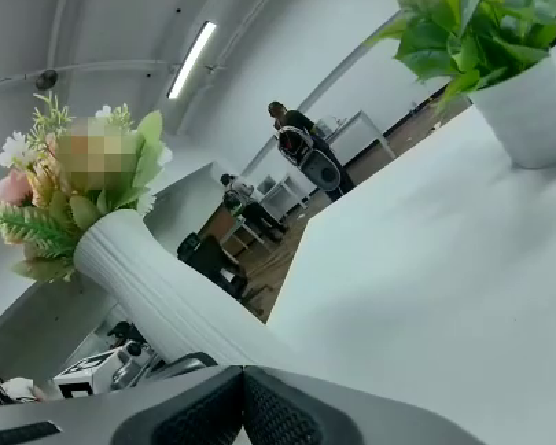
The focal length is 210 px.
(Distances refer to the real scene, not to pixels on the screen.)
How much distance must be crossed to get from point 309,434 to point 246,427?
54mm

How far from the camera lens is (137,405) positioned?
44 mm

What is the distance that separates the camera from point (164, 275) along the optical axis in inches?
5.85

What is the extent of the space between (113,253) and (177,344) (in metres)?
0.098

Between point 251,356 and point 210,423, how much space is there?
0.096m

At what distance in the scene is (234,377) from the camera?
0.255ft

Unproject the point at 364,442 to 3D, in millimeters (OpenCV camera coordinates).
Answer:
(27, 58, 36)

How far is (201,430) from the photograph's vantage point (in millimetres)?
50

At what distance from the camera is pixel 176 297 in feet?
0.475

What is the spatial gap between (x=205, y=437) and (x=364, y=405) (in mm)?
64

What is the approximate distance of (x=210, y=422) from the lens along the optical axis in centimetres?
5.6

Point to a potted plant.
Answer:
[489,44]

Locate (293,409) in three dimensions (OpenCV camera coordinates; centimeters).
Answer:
(0.8, 6.5, 5.6)

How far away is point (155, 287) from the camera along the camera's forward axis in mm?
142

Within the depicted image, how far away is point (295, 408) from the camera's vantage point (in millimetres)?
55
